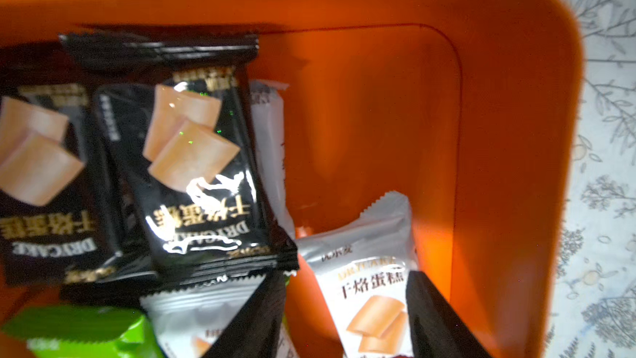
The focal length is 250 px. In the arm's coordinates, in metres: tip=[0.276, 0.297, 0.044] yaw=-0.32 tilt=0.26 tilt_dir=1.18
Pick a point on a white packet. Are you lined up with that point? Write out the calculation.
White packet: pixel (372, 306)
Spot straight below the gripper: (346, 259)
Error right in the image ≈ 0.012 m
Error up in the image ≈ -0.021 m
Image right, in the arm's axes = (cos(yaw), sin(yaw)) = (cos(-0.32), sin(-0.32)) = (0.949, -0.315)
Image up, in the arm's axes = (-sin(yaw), cos(yaw)) = (0.315, 0.949)
Move = error right · image right + error up · image up = 0.012 · (0.949, -0.315) + (-0.021) · (0.315, 0.949) = (0.005, -0.024) m
New position = tip + move = (0.276, 0.297) + (0.005, -0.024) = (0.281, 0.273) m
Distance to move = √(0.005² + (-0.024)²) = 0.025 m
Lined up (within 0.02 m)? 0.025 ≥ 0.02, so no
